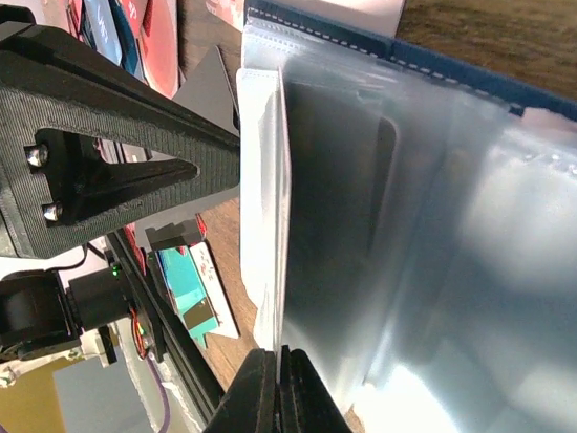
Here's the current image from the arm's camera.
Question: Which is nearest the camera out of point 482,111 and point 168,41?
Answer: point 482,111

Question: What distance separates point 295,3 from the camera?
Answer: 104 mm

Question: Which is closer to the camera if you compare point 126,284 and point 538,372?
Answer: point 538,372

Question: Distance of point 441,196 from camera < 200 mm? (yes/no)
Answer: yes

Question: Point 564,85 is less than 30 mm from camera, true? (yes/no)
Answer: no

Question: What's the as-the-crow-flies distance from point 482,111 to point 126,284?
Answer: 446 mm

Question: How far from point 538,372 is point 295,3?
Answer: 96 mm

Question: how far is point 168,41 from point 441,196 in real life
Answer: 148 mm

